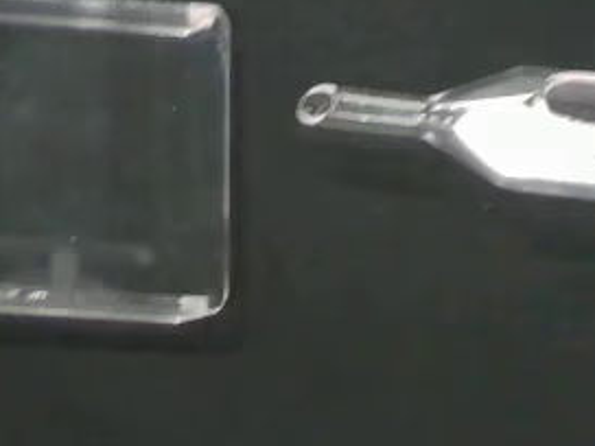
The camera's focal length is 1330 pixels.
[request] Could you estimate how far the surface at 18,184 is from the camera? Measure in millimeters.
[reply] 360
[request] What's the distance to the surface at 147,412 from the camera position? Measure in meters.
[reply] 0.345
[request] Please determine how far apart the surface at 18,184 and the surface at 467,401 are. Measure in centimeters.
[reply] 13.4
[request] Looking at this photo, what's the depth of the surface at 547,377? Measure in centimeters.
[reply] 37.1
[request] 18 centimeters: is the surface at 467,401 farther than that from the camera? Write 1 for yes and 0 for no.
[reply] 1
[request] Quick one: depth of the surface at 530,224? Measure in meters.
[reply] 0.388
